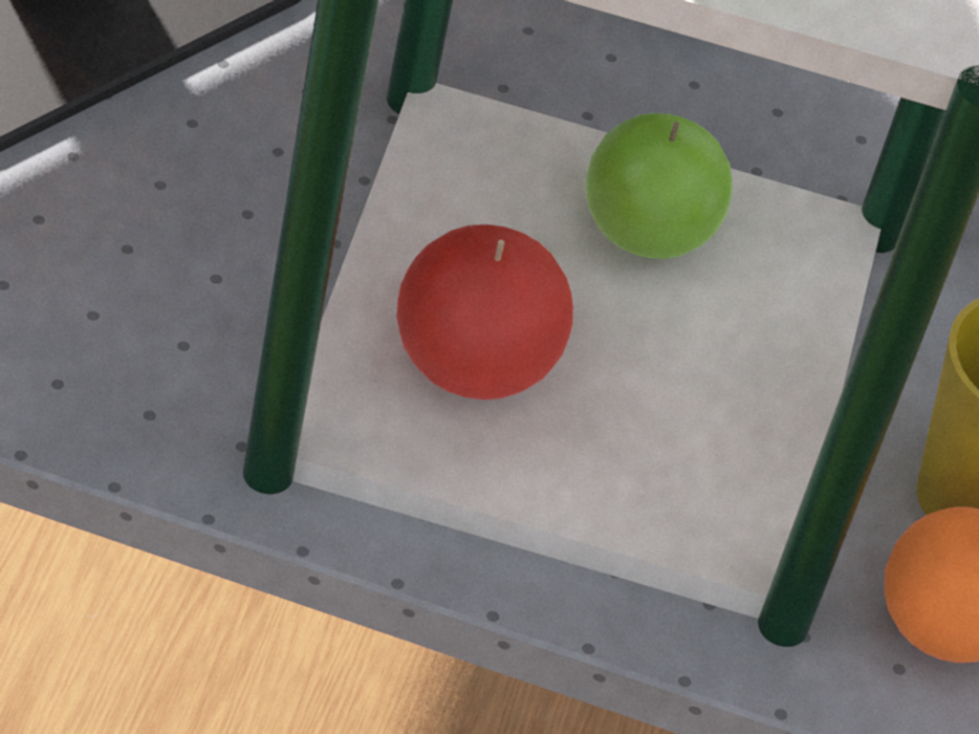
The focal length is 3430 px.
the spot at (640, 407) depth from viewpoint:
1.45 m.
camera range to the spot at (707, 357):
1.47 m.
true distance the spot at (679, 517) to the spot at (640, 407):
0.06 m.
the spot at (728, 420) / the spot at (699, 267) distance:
0.09 m.
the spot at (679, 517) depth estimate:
1.42 m.
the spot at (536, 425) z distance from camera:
1.44 m.
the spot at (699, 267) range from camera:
1.51 m.
